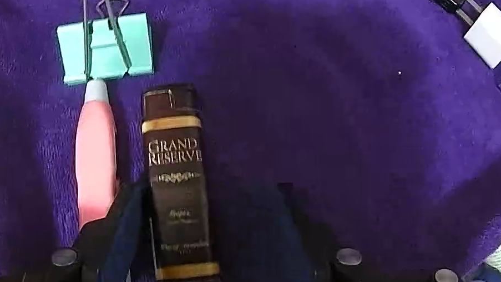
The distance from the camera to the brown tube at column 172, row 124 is 5 inches.
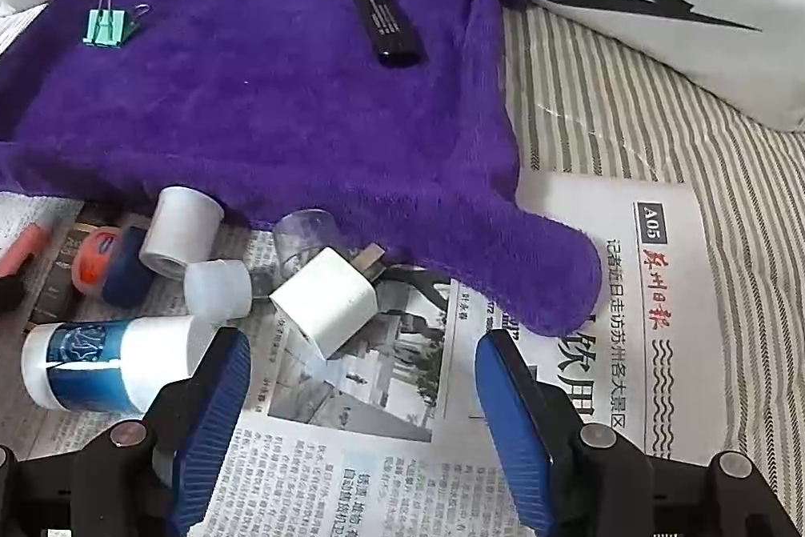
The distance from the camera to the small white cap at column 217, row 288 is 7 inches.
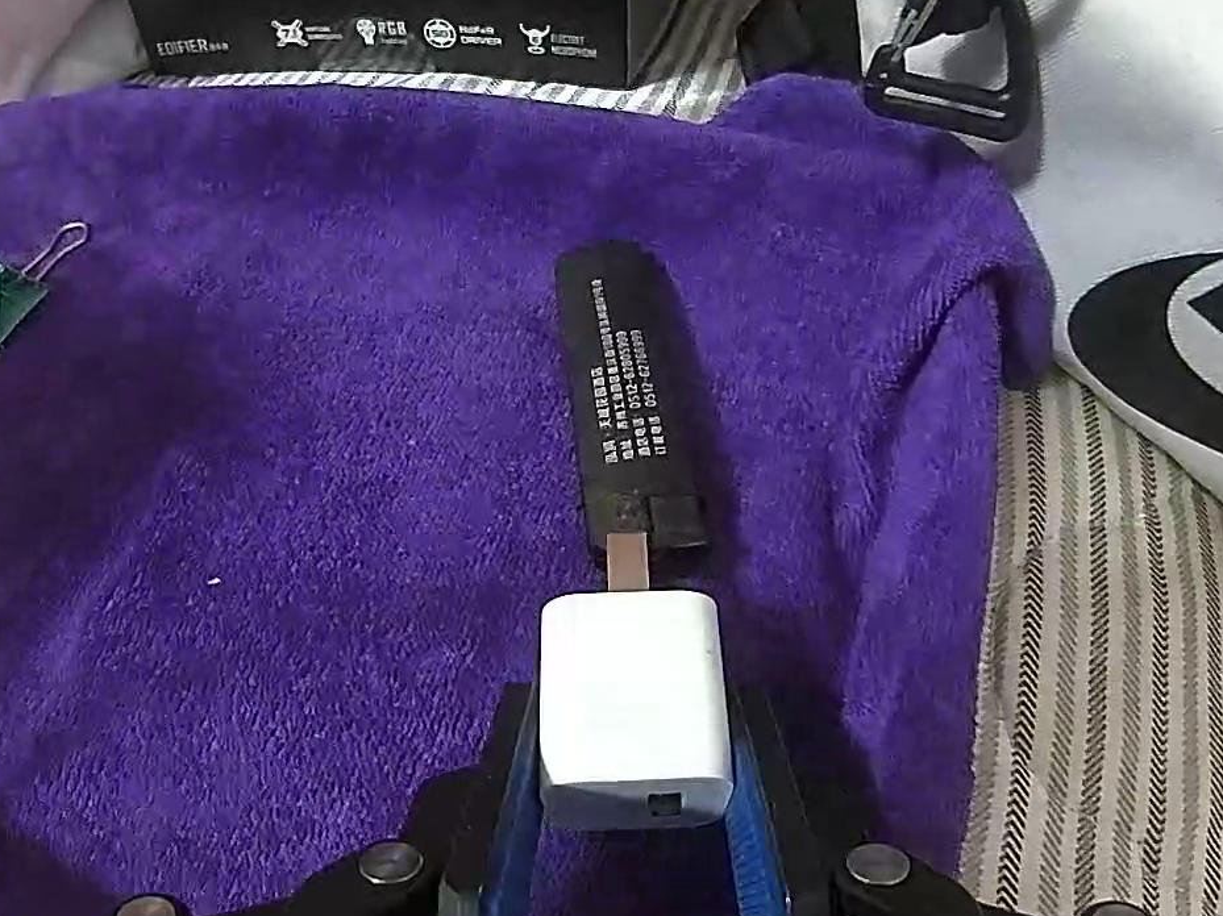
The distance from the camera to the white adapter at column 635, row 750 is 4 inches.
